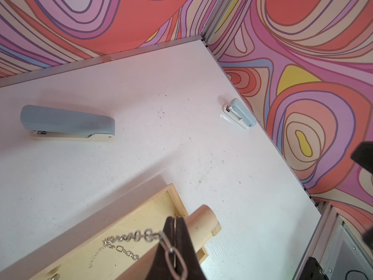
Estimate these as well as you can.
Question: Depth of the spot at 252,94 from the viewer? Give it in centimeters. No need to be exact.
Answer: 63 cm

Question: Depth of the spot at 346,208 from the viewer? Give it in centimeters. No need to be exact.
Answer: 56 cm

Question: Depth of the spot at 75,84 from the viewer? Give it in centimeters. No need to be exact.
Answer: 35 cm

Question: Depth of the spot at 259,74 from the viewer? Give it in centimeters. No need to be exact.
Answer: 57 cm

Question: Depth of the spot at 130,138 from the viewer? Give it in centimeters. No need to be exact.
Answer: 36 cm

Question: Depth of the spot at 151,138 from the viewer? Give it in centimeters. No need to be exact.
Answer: 39 cm

